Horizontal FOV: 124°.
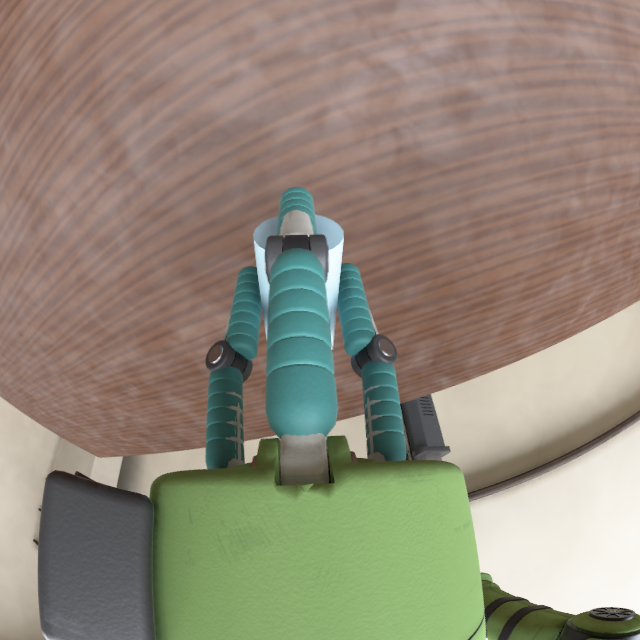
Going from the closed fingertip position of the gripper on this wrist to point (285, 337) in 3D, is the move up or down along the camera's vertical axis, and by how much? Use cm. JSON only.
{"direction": "down", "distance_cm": 2.7}

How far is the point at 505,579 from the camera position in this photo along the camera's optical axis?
678 millimetres

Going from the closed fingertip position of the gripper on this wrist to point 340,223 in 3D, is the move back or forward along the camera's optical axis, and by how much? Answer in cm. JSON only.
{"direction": "forward", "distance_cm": 12.5}

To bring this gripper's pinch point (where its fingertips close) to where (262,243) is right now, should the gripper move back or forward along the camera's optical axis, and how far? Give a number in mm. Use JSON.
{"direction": "back", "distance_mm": 24}

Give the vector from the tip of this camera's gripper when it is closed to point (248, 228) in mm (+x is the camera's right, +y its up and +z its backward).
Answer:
(-55, 59, -123)

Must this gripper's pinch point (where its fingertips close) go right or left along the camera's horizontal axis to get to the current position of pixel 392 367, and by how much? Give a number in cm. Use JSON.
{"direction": "right", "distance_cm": 3.8}

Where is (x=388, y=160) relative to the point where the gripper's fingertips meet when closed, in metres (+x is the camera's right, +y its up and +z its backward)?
(0.066, 0.107, -0.083)

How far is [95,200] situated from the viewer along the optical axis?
211 millimetres

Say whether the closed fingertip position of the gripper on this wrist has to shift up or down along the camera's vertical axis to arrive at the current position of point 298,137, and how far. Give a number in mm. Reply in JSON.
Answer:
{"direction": "up", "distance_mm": 118}

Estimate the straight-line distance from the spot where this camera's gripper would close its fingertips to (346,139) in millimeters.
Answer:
141

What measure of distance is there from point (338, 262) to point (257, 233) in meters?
0.034

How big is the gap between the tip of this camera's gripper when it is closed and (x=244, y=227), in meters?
0.148

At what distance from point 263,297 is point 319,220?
4.1 centimetres

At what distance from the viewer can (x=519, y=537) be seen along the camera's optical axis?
771mm

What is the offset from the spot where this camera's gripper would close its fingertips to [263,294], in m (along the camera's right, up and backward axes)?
(-0.014, -0.013, 0.007)

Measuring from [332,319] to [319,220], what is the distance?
0.045m

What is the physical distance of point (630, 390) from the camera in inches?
32.49

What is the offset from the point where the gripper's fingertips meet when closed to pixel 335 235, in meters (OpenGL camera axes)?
(0.016, 0.010, 0.018)

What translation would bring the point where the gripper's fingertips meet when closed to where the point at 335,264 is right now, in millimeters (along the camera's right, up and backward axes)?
(16, -2, 17)

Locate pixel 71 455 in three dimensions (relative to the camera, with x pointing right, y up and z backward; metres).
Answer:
(-2.230, -1.216, -1.790)
